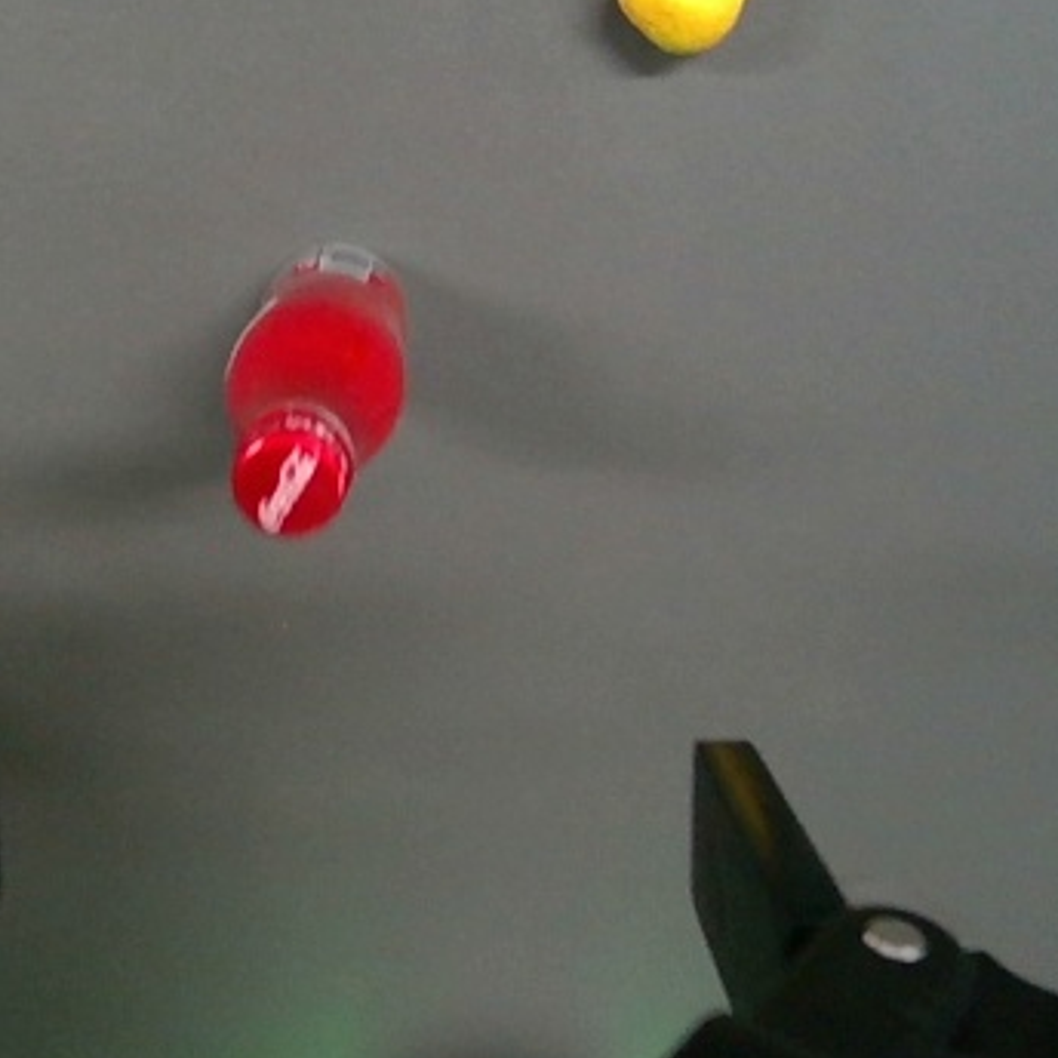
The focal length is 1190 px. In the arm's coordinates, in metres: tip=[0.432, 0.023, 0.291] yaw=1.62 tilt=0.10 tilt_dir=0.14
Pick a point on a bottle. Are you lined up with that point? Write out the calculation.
Bottle: pixel (315, 392)
Going straight down, the gripper lands at: (361, 461)
Offset right in the image: about -0.011 m
Offset up in the image: about 0.012 m
Image right, in the arm's axes = (cos(yaw), sin(yaw)) = (cos(1.62), sin(1.62)) = (-0.049, 0.999)
Image up, in the arm's axes = (-sin(yaw), cos(yaw)) = (-0.999, -0.049)
Move = offset right * image right + offset up * image up = -0.011 * (-0.049, 0.999) + 0.012 * (-0.999, -0.049) = (-0.011, -0.012) m
New position = tip + move = (0.432, 0.023) + (-0.011, -0.012) = (0.421, 0.011) m
Length of the move = sqrt((-0.011)^2 + (-0.012)^2) = 0.016 m
Lined up (within 0.02 m)? 0.016 < 0.02, so yes
